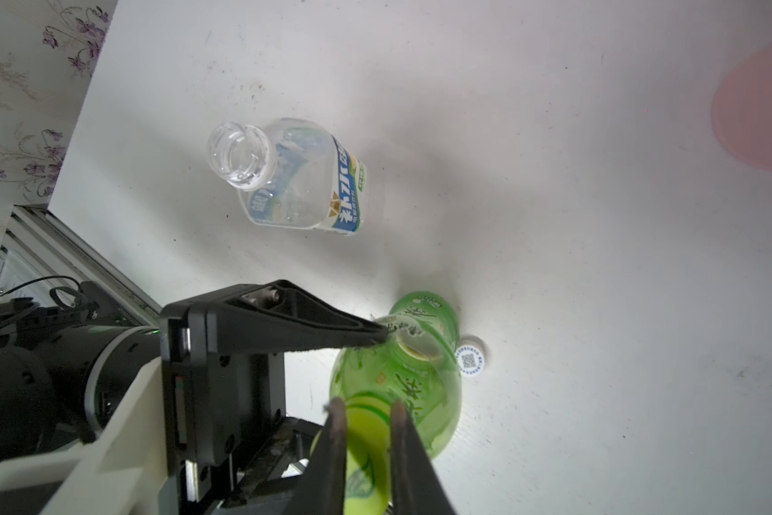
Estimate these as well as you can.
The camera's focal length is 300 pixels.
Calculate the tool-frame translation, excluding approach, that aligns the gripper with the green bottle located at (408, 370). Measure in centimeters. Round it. right 2 centimeters, down 2 centimeters
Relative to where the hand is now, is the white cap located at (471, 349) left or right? right
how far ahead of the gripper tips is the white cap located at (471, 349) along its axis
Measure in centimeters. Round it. about 16 centimeters
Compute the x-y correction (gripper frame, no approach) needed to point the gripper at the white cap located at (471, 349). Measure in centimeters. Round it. right 10 centimeters, down 12 centimeters
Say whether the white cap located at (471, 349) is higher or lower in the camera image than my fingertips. higher
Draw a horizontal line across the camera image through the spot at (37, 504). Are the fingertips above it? yes
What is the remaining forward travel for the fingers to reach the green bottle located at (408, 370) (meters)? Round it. about 0.04 meters
